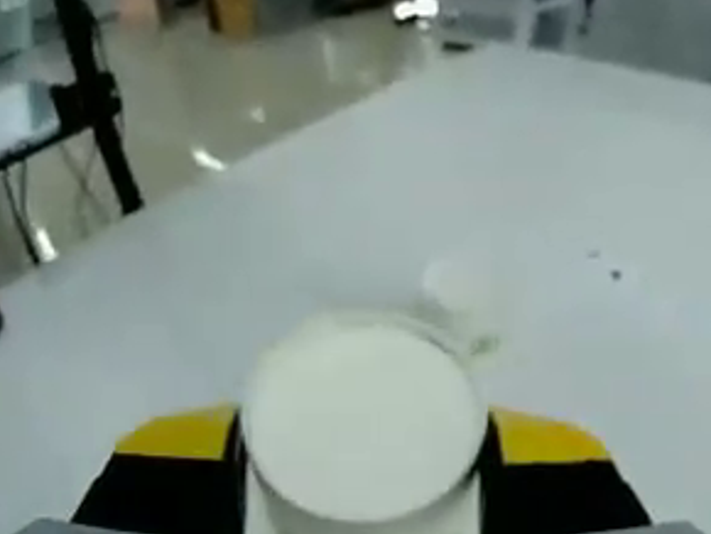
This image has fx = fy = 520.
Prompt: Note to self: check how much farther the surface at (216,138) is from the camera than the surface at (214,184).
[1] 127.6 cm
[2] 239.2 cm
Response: 2

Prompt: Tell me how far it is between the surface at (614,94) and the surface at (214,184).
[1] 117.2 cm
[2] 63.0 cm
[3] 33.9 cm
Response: 2

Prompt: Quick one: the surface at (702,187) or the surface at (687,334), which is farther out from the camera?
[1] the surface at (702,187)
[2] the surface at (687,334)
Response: 1

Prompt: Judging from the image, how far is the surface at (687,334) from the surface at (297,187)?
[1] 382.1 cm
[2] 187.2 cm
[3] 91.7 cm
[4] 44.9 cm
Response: 4

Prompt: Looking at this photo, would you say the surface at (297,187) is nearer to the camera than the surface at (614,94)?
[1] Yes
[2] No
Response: 1

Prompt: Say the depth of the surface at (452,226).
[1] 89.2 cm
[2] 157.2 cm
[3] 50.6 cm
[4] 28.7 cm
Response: 3

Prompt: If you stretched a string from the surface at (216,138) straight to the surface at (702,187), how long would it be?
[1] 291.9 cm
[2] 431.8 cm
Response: 1

